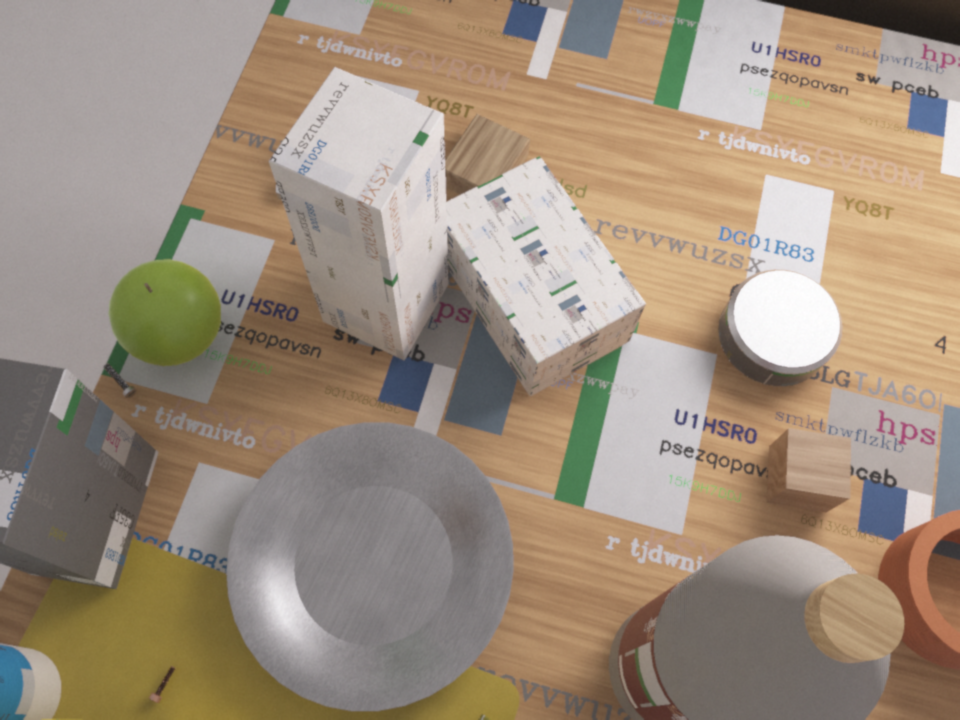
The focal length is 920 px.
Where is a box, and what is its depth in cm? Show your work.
Location: (538, 275)
Endpoints: (481, 185), (594, 360)
Apparent size = √((594 - 481)² + (360 - 185)²) = 208 px
Real size ≈ 15.3 cm
Depth = focal length × real size / apparent size = 920 × 15.3 / 208 = 67.7 cm
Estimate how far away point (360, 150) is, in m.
0.51
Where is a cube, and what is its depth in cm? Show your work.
Location: (809, 470)
Endpoints: (768, 464), (850, 476)
Apparent size = √((850 - 768)² + (476 - 464)²) = 83 px
Real size ≈ 5.6 cm
Depth = focal length × real size / apparent size = 920 × 5.6 / 83 = 62.1 cm
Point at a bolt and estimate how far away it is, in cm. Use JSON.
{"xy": [158, 692], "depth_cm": 59.7}
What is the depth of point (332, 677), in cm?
59.3
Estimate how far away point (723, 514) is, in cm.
65.5
